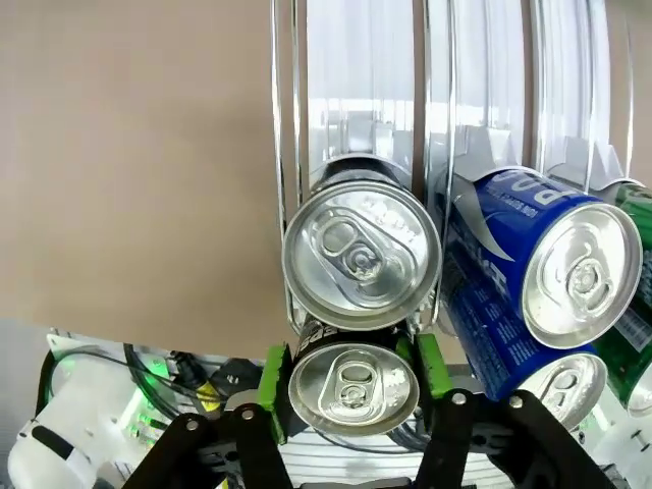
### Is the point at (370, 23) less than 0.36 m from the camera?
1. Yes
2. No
1

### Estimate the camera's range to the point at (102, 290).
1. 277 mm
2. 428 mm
1

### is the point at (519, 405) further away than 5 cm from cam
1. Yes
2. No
1

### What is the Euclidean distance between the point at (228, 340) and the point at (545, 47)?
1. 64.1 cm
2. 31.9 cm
2

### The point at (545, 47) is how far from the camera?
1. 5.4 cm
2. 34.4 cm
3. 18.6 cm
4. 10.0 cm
3

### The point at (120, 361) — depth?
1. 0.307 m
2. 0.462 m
2

